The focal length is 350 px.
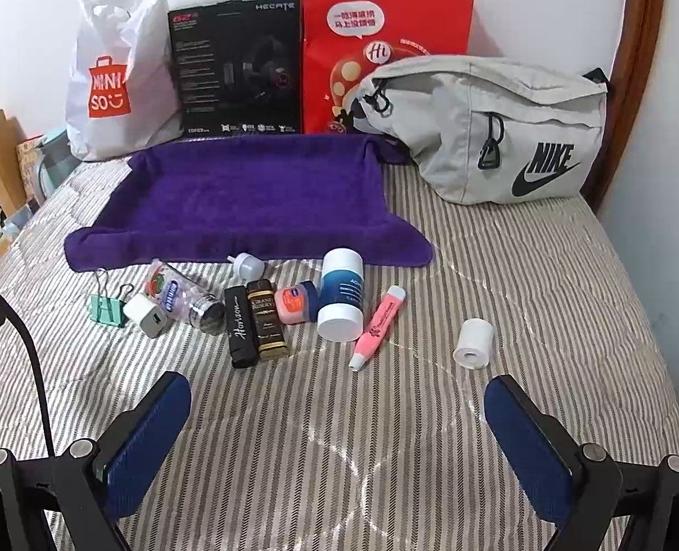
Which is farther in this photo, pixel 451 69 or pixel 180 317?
pixel 451 69

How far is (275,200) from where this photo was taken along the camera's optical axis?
0.399 metres

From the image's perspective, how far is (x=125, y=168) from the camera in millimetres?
475

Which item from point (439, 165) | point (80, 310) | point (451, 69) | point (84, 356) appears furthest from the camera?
point (439, 165)

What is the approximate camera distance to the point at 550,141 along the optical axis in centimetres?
35.6

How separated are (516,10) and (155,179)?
2.072 feet

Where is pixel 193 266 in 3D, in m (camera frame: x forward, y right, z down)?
(0.331, -0.149, -0.009)

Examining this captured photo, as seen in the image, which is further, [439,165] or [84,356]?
[439,165]

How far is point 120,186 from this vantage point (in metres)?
0.372

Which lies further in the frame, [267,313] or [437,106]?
[437,106]

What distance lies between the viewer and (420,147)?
0.389 m

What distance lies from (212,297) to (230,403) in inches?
3.47

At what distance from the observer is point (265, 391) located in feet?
0.807

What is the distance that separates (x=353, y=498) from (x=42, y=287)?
0.403 m

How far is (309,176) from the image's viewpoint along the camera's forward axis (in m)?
0.435

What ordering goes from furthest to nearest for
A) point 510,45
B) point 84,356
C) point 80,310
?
point 510,45 > point 80,310 > point 84,356

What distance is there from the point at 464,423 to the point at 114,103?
60.6 centimetres

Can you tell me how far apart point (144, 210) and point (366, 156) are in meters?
0.295

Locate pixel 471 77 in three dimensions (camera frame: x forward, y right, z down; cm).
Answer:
(31.1, 14.2, -21.4)

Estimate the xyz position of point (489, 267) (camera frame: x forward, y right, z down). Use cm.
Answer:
(34.0, 15.7, -0.8)

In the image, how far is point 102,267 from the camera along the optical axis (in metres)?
0.320

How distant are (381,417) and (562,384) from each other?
166 mm

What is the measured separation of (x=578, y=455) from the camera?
60 mm
